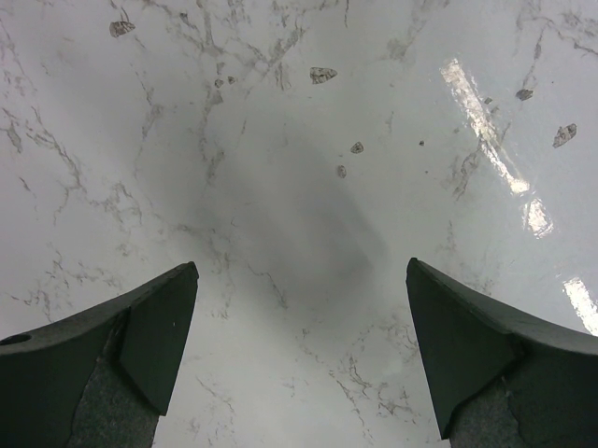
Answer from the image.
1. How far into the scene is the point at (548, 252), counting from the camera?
about 16.7 centimetres
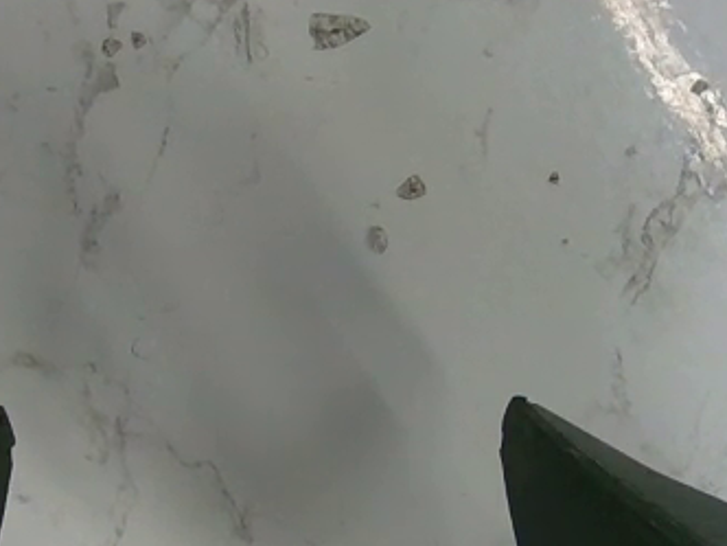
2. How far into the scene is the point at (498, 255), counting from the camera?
about 17.6 centimetres
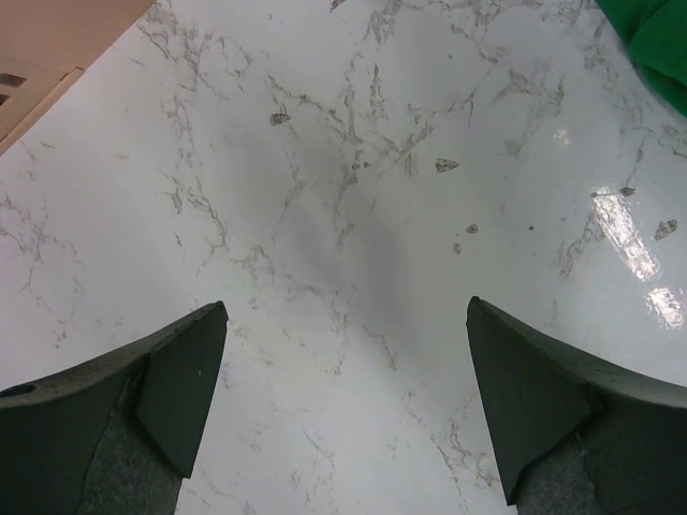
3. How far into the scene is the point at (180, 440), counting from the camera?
about 11.0 centimetres
